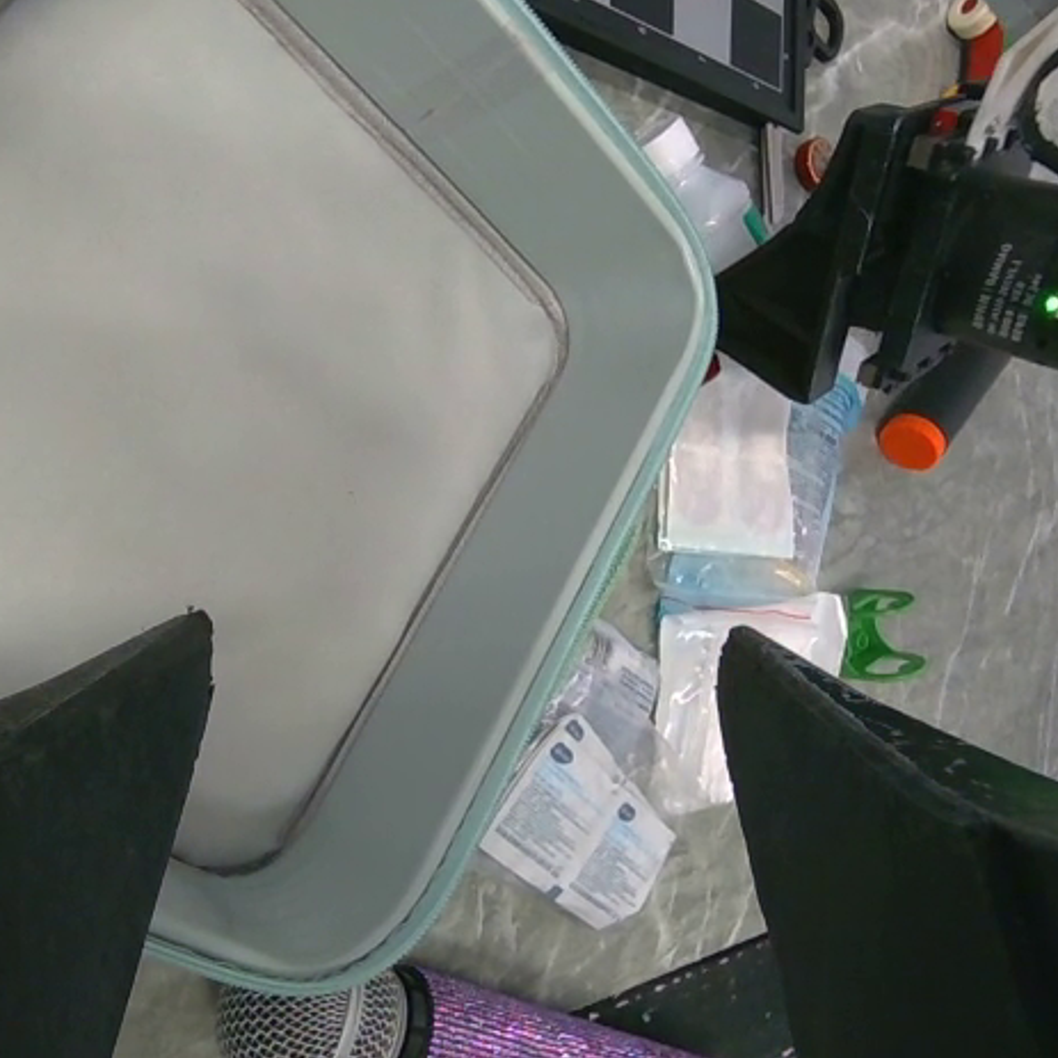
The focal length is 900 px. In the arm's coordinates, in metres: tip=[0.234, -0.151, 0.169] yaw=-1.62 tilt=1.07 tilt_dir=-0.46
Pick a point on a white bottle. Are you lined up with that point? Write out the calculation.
White bottle: pixel (716, 197)
Going straight down, the gripper lands at: (186, 611)
Gap right in the image ~ 0.193 m
Gap up in the image ~ 0.167 m
Image right, in the arm's axes = (cos(yaw), sin(yaw)) = (cos(-1.62), sin(-1.62)) = (-0.049, -0.999)
Image up, in the arm's axes = (-sin(yaw), cos(yaw)) = (0.999, -0.049)
Move = gap right * image right + gap up * image up = 0.193 * (-0.049, -0.999) + 0.167 * (0.999, -0.049) = (0.157, -0.201) m
Goal = tip + move = (0.234, -0.151) + (0.157, -0.201) = (0.391, -0.352) m
Distance to move = sqrt(0.157**2 + (-0.201)**2) = 0.255 m
Lined up (within 0.02 m)? 0.255 >= 0.02, so no
